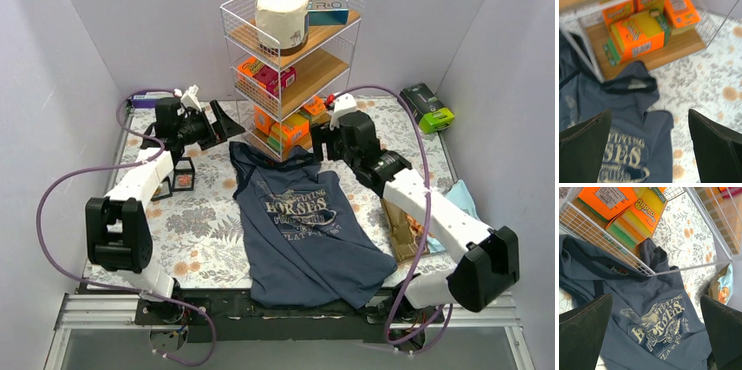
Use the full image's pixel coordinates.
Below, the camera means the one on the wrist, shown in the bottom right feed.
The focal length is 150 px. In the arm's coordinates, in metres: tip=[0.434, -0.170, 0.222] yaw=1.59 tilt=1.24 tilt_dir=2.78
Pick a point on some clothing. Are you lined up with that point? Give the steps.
Clothing: pixel (652, 320)
Where the gripper would land if it went straight down: (581, 301)
Offset right in the image ~ 0.178 m
Offset up in the image ~ -0.041 m
Image right, in the arm's axes = (cos(yaw), sin(yaw)) = (cos(1.59), sin(1.59)) = (-0.019, 1.000)
Image up, in the arm's axes = (-sin(yaw), cos(yaw)) = (-1.000, -0.019)
Move = offset right * image right + offset up * image up = 0.178 * (-0.019, 1.000) + (-0.041) * (-1.000, -0.019) = (0.038, 0.179) m
New position = tip + move = (0.434, -0.170) + (0.038, 0.179) = (0.472, 0.009) m
Length of the move = sqrt(0.038**2 + 0.179**2) = 0.183 m
Lined up (within 0.02 m)? 0.183 >= 0.02, so no
